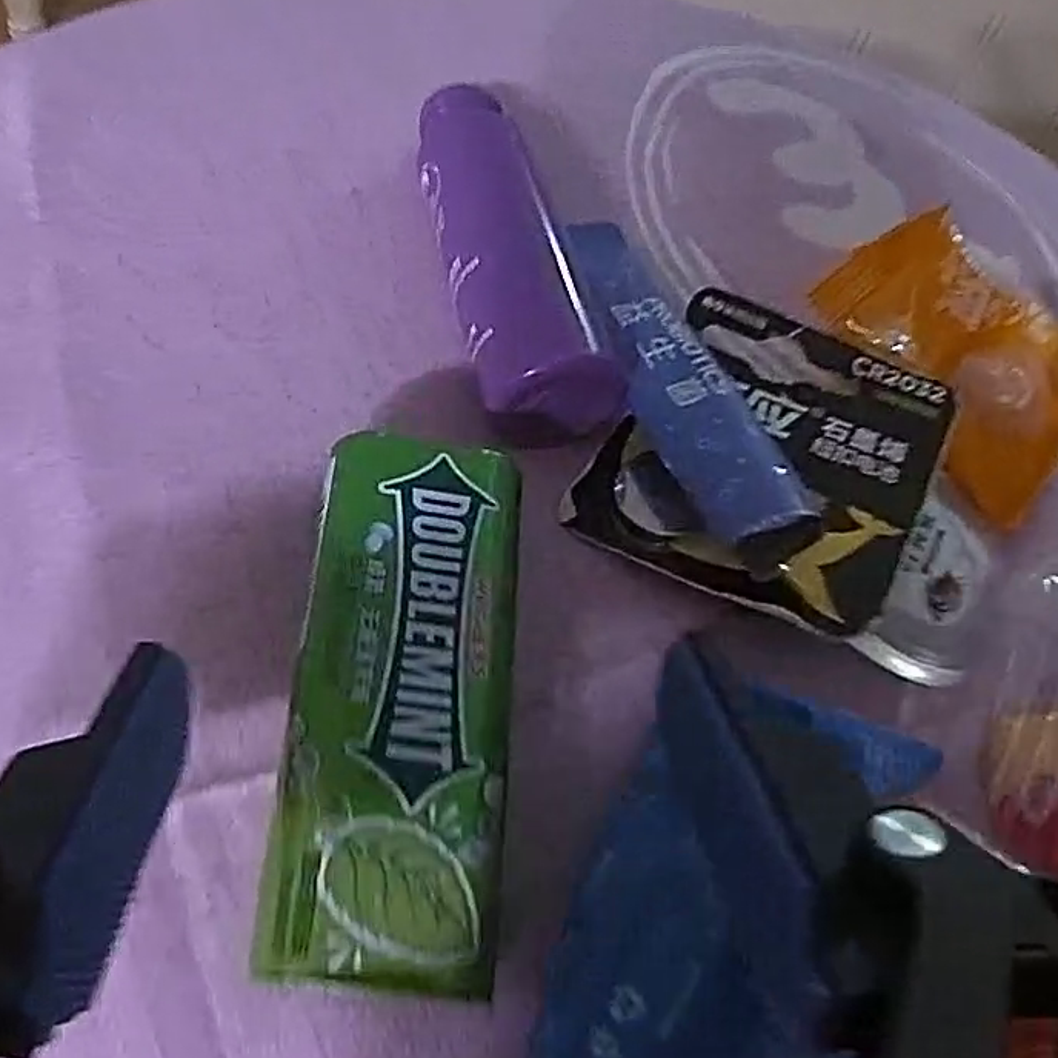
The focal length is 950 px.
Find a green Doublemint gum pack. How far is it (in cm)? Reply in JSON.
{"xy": [394, 732], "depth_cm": 11.8}
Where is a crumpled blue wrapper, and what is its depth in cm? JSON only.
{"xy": [678, 948], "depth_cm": 10.4}
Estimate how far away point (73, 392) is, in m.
0.159
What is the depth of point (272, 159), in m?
0.203
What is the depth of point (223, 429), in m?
0.163
